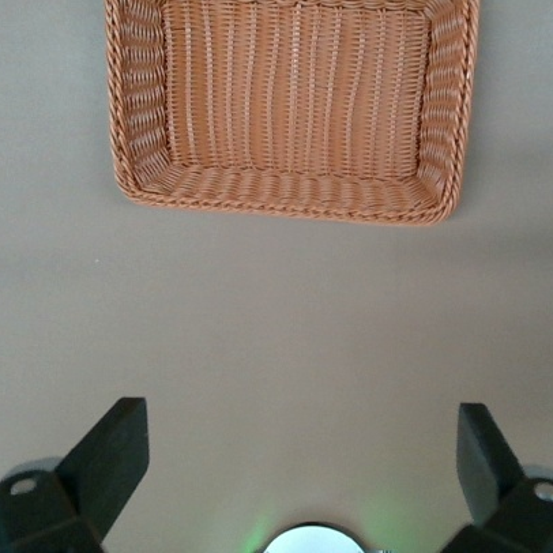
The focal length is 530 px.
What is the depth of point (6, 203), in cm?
60.0
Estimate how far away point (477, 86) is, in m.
0.553
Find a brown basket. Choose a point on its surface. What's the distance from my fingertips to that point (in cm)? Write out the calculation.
Where the fingertips would meet: pixel (303, 431), depth ~ 16.4 cm
Brown basket: pixel (288, 82), depth ~ 55.4 cm
Ahead = object depth - fingertip depth = 55.4 - 16.4 = 39.0 cm
Right of the fingertips ~ -4.1 cm
Down from the fingertips ~ -21.9 cm
Total distance = sqrt(ahead**2 + right**2 + down**2) = sqrt(39.0**2 + (-4.1)**2 + (-21.9)**2) = 44.9 cm
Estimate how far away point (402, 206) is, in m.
0.542
